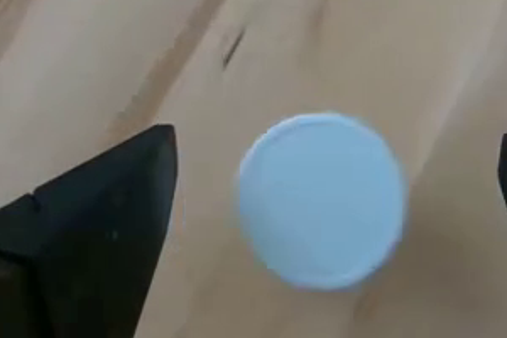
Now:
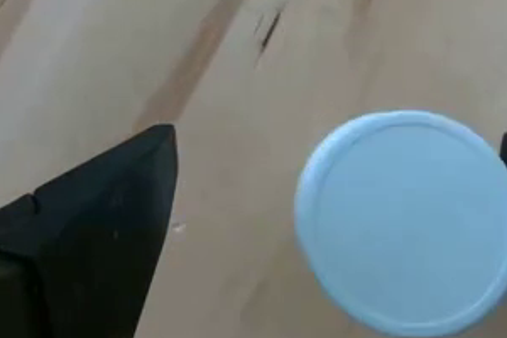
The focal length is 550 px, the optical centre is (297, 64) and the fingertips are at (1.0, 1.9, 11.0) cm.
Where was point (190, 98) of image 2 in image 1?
[161, 105]
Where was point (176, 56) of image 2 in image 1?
[151, 68]
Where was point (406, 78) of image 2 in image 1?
[347, 92]
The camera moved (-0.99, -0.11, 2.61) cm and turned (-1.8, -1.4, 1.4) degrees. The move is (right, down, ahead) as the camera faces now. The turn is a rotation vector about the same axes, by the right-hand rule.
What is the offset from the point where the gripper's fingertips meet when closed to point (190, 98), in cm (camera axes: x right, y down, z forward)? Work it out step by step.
Same point in image 1: (161, 105)
Lens distortion: small
Without the rotation = (161, 105) rotated by (1.8, 1.4, -1.4) degrees = (176, 91)
Shift in x = 176 - 190 = -14 px
Pixels from centre = 176 - 297 = -121 px
Depth = (focal length · move right - pixels from centre · move ahead) / shift = (550 · (-0.99) - (-121) · 2.61) / (-14) = (-544.5 - (-315.81)) / (-14) = -228.69 / (-14) = 16.3 cm
Right of the camera = (x - centre x) · depth / focal length = (190 - 297) · 16.3 / 550 = -3.2 cm
Down from the camera = (y - centre y) · depth / focal length = (98 - 64) · 16.3 / 550 = 1.0 cm
From the fingertips = (right, down, depth) - fingertips = (-3.2, 1.0, 16.3) - (1.0, 1.9, 11.0) = (-4.2, -0.9, 5.3) cm
Between the fingers? no
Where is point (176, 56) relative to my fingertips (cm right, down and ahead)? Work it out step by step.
Same point in image 1: (151, 68)
Lens distortion: small, but the point shifts too little to triangulate reliably
Depth ≈ 16.7 cm
Right of the camera = (x - centre x) · depth / focal length = (176 - 297) · 16.7 / 550 = -3.7 cm
Down from the camera = (y - centre y) · depth / focal length = (56 - 64) · 16.7 / 550 = -0.2 cm
From the fingertips = (right, down, depth) - fingertips = (-3.7, -0.2, 16.7) - (1.0, 1.9, 11.0) = (-4.7, -2.1, 5.7) cm
Between the fingers? no
